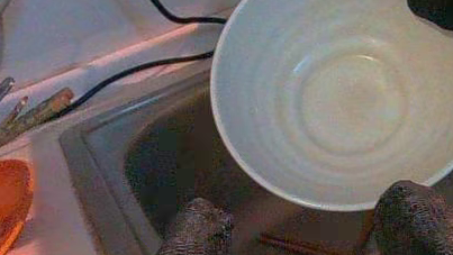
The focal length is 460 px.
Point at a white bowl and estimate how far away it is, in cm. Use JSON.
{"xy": [345, 97], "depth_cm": 29.8}
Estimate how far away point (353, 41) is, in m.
0.294
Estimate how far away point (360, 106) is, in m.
0.294
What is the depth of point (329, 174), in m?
0.276
